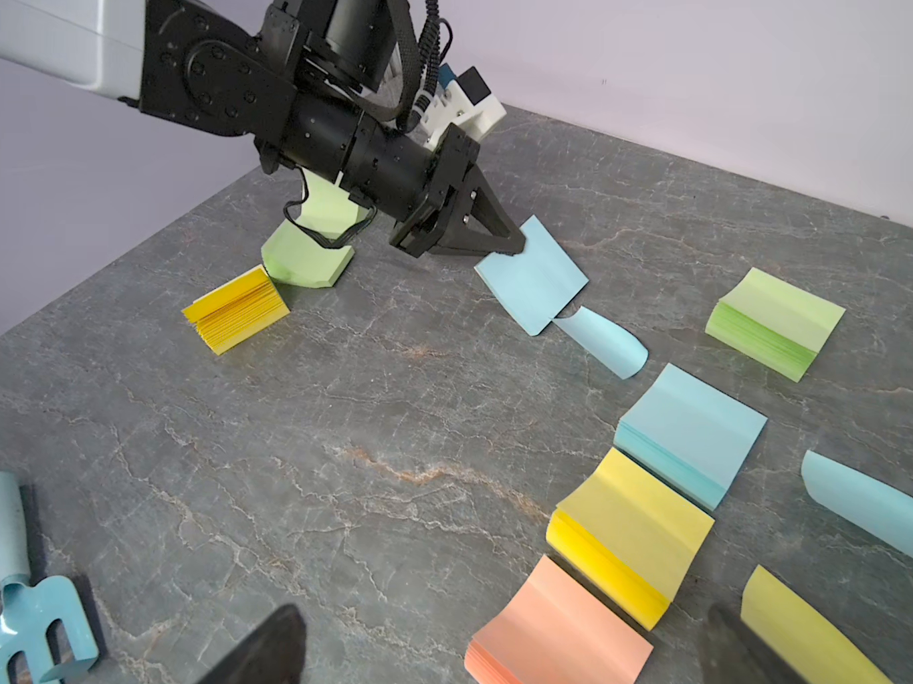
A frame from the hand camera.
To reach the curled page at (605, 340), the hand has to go right.
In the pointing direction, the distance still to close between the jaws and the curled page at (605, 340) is 289 mm.
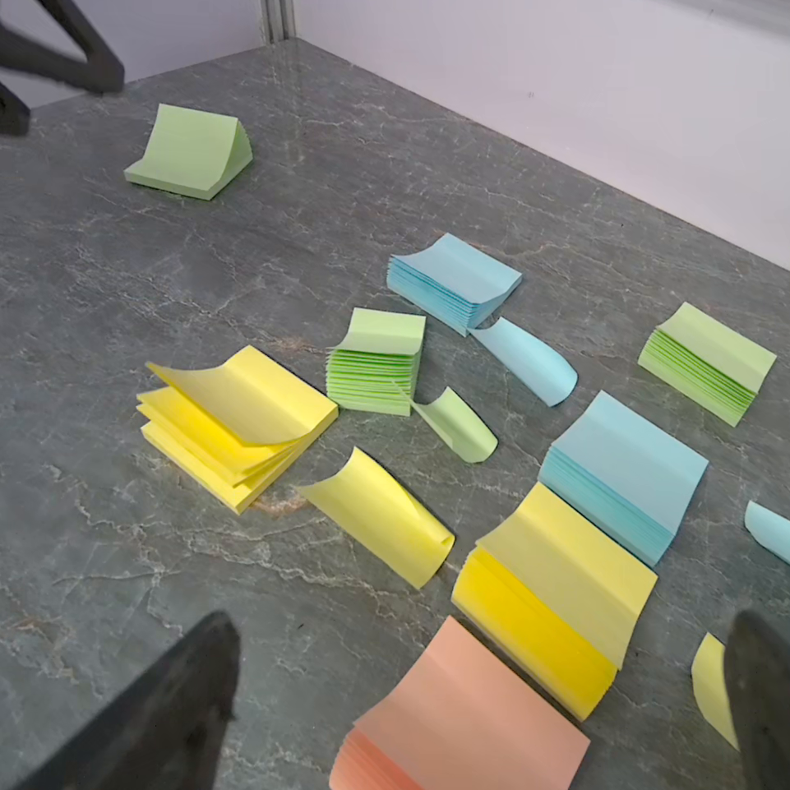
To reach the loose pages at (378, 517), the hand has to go left.
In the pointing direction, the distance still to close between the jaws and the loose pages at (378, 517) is 164 mm.
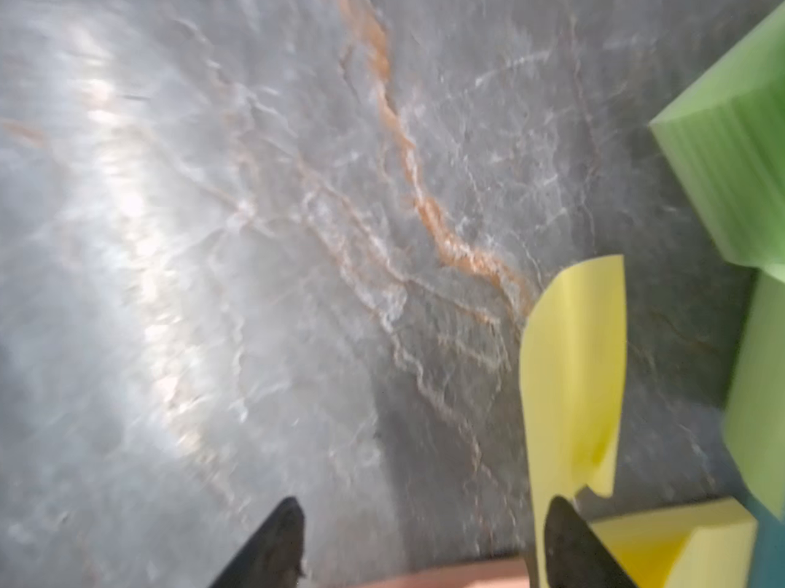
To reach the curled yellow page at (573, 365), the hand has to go right.
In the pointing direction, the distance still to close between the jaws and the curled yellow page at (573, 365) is 48 mm.
